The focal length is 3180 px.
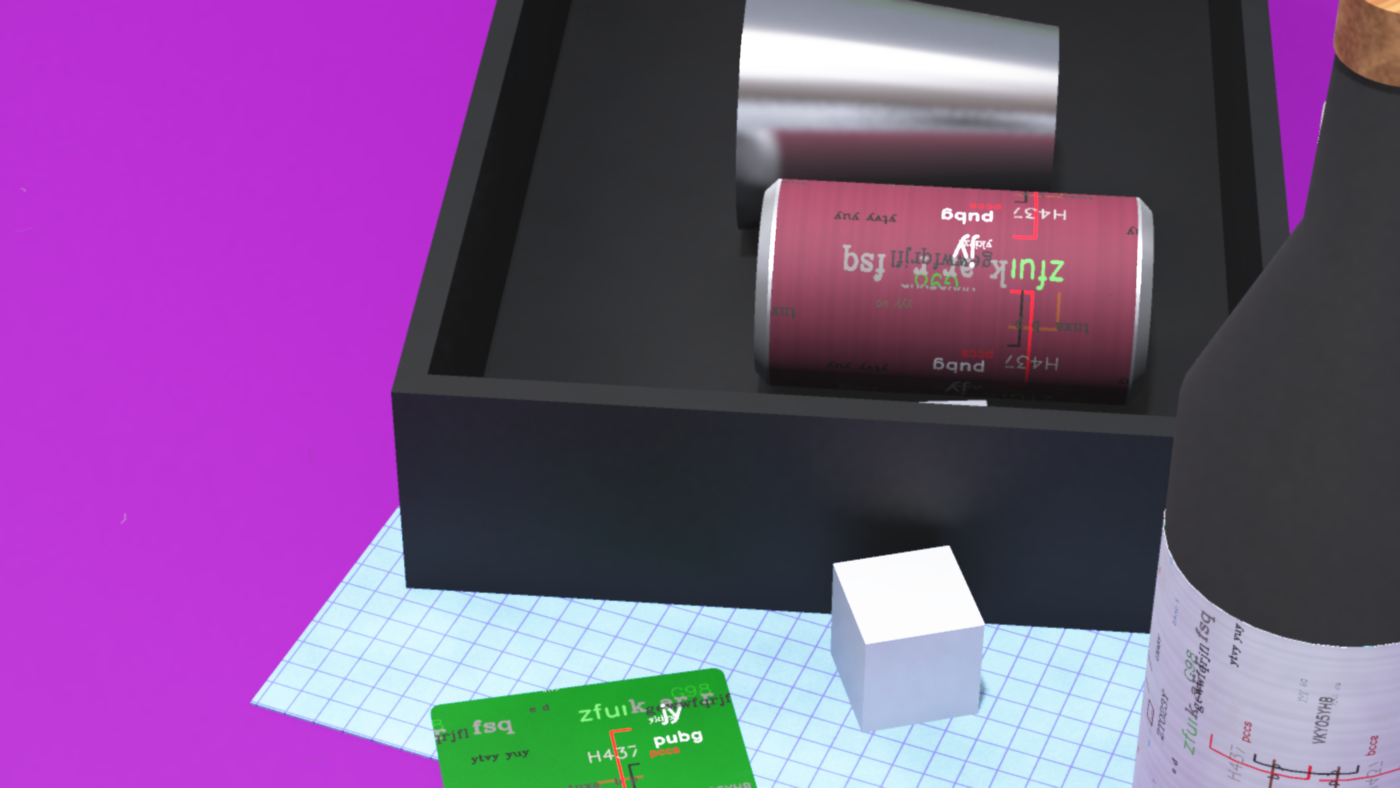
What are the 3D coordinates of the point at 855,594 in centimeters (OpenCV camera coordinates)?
(4.4, 5.7, 90.1)

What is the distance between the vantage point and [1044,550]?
0.923 m

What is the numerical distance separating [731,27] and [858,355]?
0.247 m

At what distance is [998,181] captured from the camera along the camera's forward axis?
1052 millimetres

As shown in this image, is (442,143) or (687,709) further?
(442,143)

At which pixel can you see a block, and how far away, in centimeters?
(906,639), 88.8 centimeters

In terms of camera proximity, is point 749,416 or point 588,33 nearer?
point 749,416

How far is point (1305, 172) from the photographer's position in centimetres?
113.0

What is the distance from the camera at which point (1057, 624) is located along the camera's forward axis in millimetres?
940

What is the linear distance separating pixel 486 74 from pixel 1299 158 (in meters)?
0.301

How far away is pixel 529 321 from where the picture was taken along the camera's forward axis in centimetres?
105.5

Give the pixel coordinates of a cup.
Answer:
(892,98)

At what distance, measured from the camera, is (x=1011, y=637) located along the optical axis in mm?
938

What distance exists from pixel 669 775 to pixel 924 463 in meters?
0.114

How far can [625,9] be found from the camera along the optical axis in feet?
3.967

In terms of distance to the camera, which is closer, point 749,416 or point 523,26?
point 749,416

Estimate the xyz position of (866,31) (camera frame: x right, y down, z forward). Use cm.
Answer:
(5.5, -11.9, 104.6)

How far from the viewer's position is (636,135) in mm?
1142
